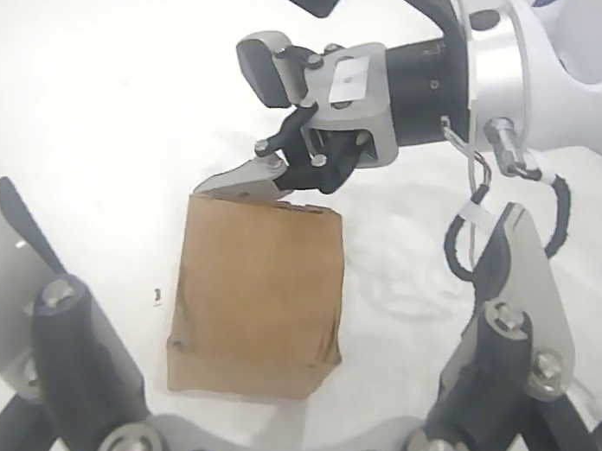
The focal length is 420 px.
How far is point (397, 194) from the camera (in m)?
0.360
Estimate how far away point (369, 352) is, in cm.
26.8
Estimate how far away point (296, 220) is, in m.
0.216
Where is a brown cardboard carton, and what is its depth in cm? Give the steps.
Location: (260, 273)
Edges: (176, 291), (340, 303)
Apparent size = √((340 − 176)² + (303 − 291)²) = 164 px
Real size ≈ 7.8 cm
Depth = focal length × real size / apparent size = 420 × 7.8 / 164 = 20.0 cm
